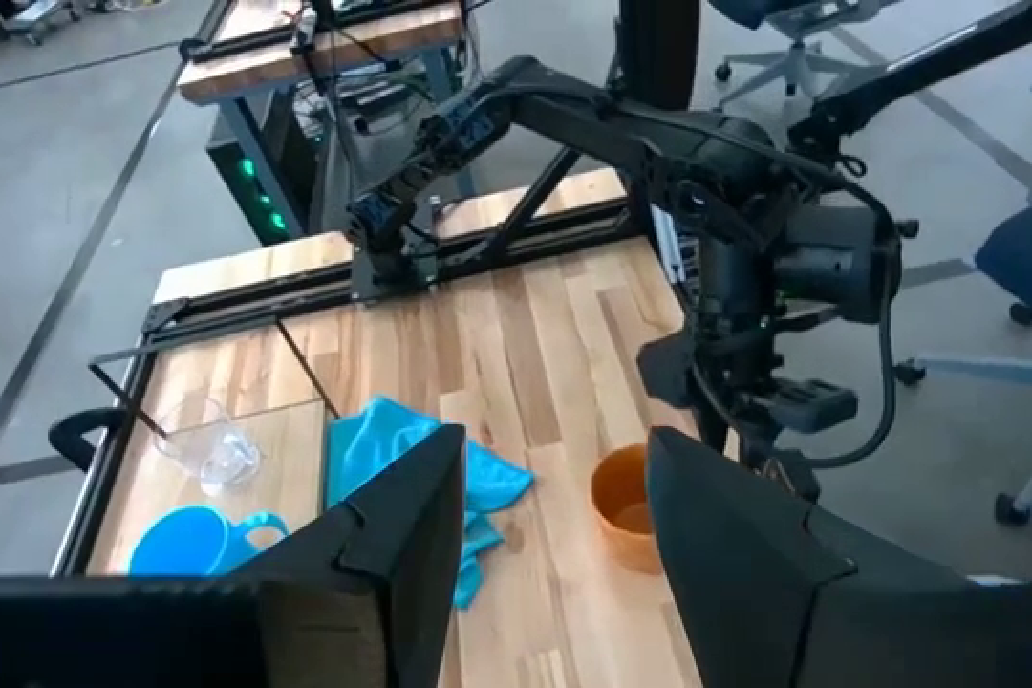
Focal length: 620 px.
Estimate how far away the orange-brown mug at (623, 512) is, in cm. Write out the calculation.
Real size ≈ 11.0 cm
Opposite edges: (615, 452), (631, 569)
Size in the image = √((631 - 615)² + (569 - 452)²) = 118 px
Distance = focal length · real size / size in the image = 620 · 11.0 / 118 = 57.8 cm
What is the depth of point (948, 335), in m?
1.78
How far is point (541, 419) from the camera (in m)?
0.71
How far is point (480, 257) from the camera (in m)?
0.89
